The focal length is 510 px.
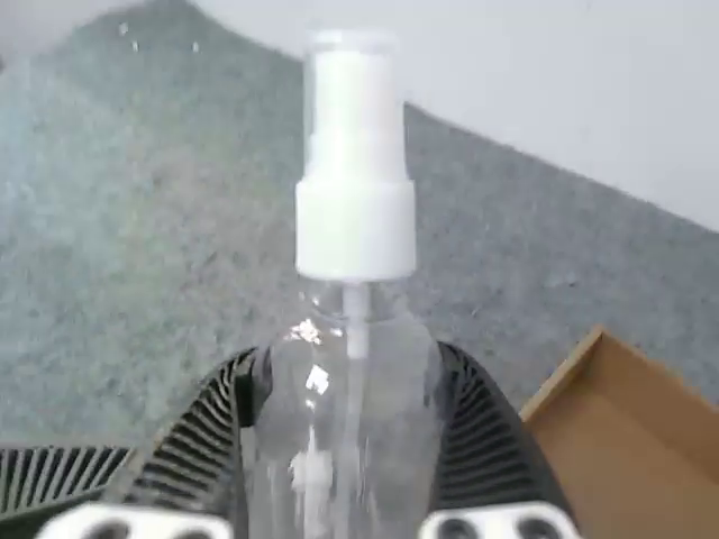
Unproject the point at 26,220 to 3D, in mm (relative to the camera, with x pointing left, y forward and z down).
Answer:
(272, 402, -40)

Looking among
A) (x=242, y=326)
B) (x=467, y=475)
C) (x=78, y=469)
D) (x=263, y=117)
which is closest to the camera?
(x=467, y=475)

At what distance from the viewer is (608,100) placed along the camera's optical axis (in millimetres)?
388

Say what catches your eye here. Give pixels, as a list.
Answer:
- clear bottle (343, 427)

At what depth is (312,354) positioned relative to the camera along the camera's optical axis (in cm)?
10.3

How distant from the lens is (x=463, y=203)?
417mm

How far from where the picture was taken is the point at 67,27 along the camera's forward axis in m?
0.732

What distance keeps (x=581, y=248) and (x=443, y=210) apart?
110 millimetres

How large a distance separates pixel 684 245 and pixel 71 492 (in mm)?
422

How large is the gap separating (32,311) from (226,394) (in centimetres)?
32.1

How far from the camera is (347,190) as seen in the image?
3.81 inches

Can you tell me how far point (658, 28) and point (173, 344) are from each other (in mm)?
382

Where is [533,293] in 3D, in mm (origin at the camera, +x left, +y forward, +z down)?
(-116, 362, 17)

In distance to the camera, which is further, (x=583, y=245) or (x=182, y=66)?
(x=182, y=66)

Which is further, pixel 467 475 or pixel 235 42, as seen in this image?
pixel 235 42

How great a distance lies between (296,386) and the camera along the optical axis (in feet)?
0.340

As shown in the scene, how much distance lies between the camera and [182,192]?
0.422m

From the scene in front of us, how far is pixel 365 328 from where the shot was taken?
0.102 metres
